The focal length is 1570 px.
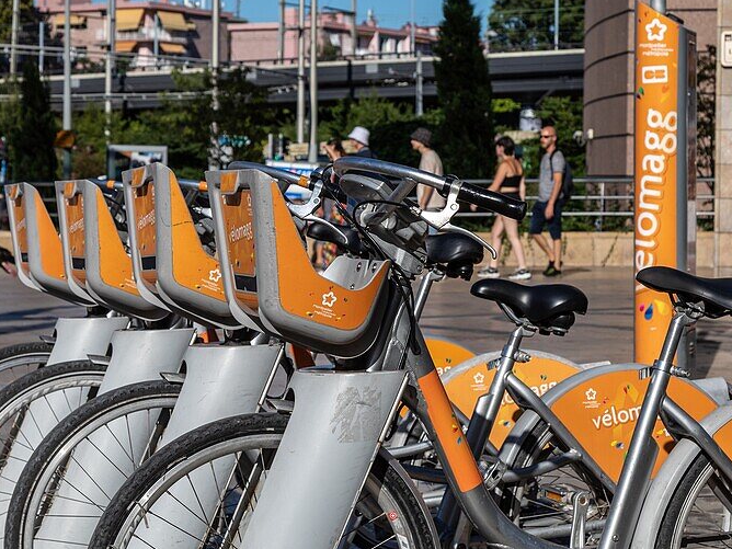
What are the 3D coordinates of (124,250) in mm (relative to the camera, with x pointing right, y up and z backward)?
(-700, 70, -4598)

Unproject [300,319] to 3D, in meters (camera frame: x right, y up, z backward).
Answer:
(-0.14, -0.10, -3.35)

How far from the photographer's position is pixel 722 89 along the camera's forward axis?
16.9m

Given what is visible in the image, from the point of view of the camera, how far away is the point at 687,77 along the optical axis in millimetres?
8296

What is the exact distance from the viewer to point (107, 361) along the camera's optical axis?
489 cm

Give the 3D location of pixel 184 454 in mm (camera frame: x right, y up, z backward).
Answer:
(-388, -385, -3385)

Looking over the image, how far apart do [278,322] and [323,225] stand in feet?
1.75

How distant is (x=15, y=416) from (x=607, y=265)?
732 inches

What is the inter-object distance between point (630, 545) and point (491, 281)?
81cm

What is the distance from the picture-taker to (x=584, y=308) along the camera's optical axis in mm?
4012

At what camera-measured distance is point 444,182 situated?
343cm

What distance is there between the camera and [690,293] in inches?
150

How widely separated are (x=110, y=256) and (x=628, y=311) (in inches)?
425

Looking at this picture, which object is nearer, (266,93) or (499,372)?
(499,372)

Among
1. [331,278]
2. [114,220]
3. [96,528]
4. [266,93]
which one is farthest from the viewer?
[266,93]

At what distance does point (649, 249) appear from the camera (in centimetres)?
823

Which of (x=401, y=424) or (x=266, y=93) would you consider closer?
(x=401, y=424)

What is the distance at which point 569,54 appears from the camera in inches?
2968

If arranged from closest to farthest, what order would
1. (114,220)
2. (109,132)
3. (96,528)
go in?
(96,528) < (114,220) < (109,132)

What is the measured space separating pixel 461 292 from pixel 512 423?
45.4ft

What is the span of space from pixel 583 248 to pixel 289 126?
170 feet

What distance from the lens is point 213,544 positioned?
384 cm

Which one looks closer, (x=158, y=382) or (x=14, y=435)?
(x=158, y=382)
